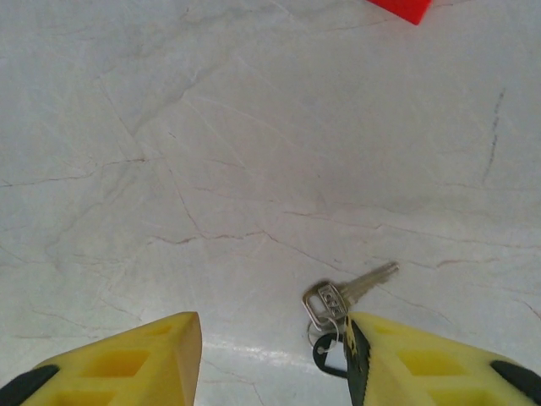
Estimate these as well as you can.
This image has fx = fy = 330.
<question>What distance separates the point at (418, 229) from the camera?</question>
<answer>6.6 inches or so.</answer>
<question>When you look at this picture and think about how far things are from the camera, which would you say is nearer, the point at (377, 328) or the point at (21, 16)?</question>
<answer>It looks like the point at (377, 328) is nearer.</answer>
<question>Estimate the camera's range to the point at (374, 295).</question>
<answer>Depth: 6.8 inches.</answer>
